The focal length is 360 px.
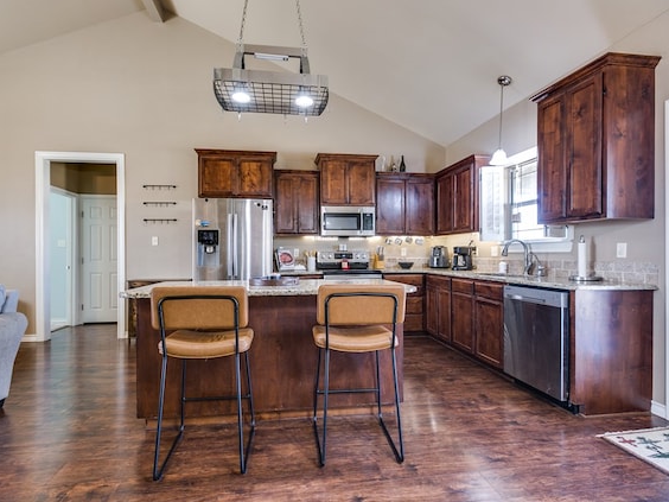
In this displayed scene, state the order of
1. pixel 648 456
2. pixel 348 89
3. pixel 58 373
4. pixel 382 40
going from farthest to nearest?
pixel 348 89, pixel 382 40, pixel 58 373, pixel 648 456

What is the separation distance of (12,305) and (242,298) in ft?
6.76

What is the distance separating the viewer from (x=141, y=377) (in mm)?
2251

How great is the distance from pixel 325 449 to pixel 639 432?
1.96 metres

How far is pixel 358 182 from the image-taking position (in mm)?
5007

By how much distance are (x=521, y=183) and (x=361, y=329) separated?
2.88 m

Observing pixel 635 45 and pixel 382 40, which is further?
pixel 382 40

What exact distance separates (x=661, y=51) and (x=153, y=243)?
5.38 metres

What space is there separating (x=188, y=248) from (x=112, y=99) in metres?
2.23

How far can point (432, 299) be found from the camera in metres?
4.66

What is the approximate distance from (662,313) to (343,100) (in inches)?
174

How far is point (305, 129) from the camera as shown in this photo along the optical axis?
5.29 metres

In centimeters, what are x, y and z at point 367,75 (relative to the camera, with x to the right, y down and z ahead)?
(40, -223, 462)

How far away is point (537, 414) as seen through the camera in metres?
2.58

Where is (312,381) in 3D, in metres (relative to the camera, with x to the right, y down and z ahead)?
(-0.15, 0.89, 2.45)

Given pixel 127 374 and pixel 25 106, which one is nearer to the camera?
pixel 127 374

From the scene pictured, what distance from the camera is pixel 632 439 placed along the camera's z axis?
223cm

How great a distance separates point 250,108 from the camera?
2478mm

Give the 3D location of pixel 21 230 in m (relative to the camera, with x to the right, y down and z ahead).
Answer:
(-4.08, -0.26, 4.54)

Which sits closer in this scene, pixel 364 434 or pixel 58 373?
pixel 364 434

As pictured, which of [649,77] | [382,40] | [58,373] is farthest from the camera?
[382,40]

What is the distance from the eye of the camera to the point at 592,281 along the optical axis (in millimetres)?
2815

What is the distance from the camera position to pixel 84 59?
4.68 metres
